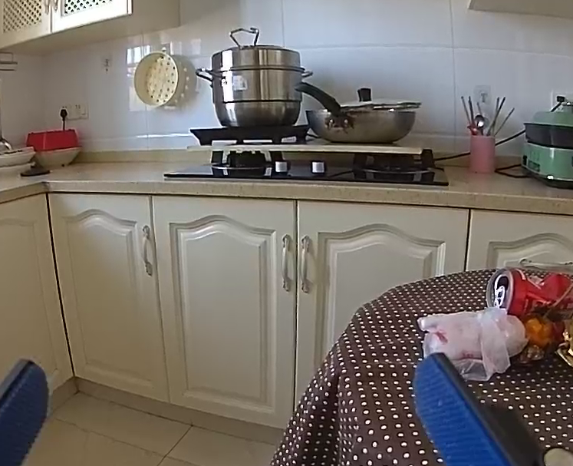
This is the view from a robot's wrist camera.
* **relative depth the surface at (28, 97) wrt the surface at (561, 367) (inches):** 55.9
* **depth of the surface at (468, 431) (inches):** 3.9
* **3D distance between the surface at (285, 183) and the surface at (13, 402) (inches):** 41.2
* **depth at the surface at (285, 183) (inches):** 44.3
